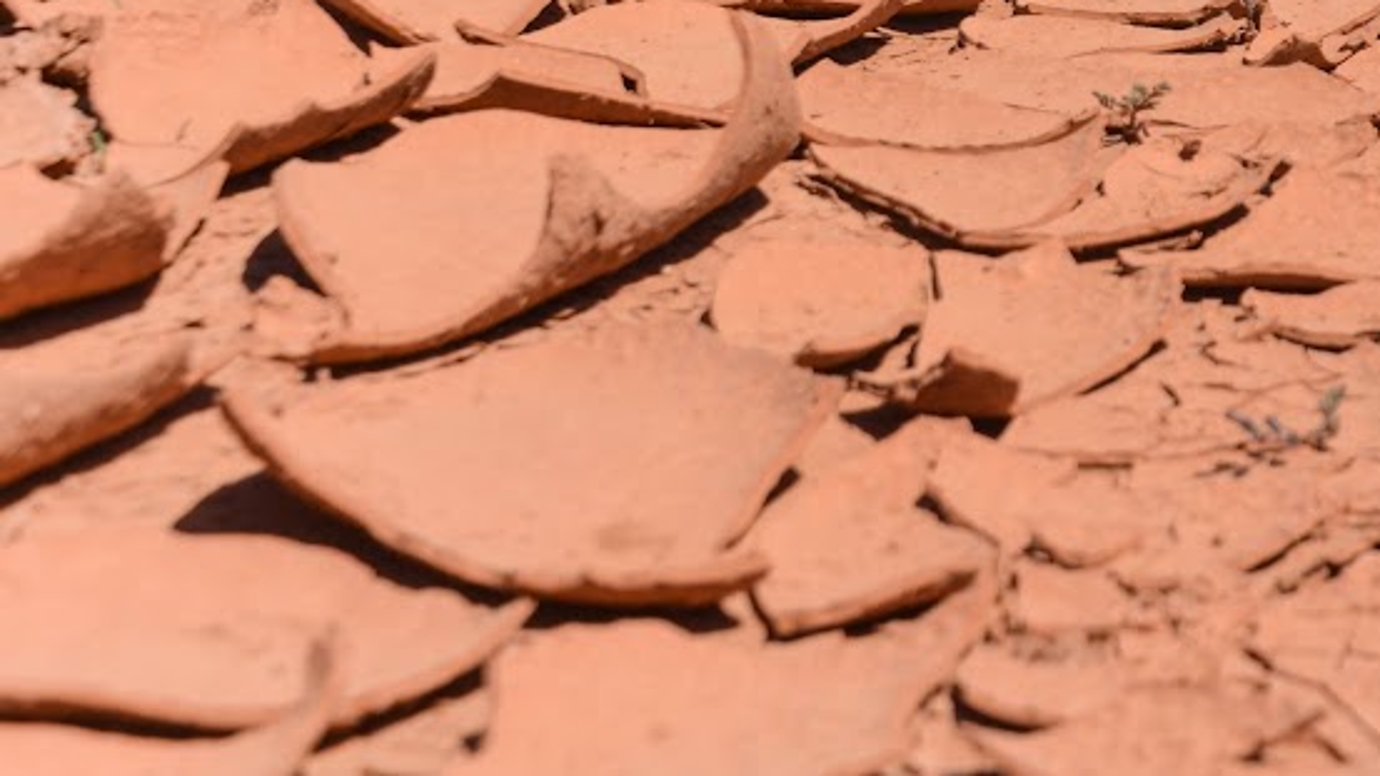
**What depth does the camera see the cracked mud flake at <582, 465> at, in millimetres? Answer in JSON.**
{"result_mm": 649}

